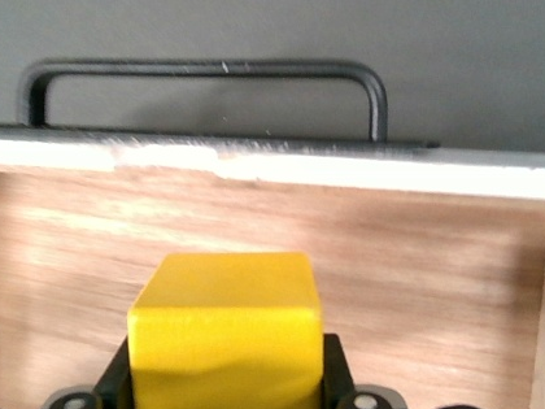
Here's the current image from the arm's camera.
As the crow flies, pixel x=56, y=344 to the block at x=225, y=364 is 19.9 cm.
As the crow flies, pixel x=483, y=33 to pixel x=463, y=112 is 4.6 cm.
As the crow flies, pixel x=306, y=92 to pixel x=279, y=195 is 10.1 cm.
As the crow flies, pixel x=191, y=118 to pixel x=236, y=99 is 3.4 cm.
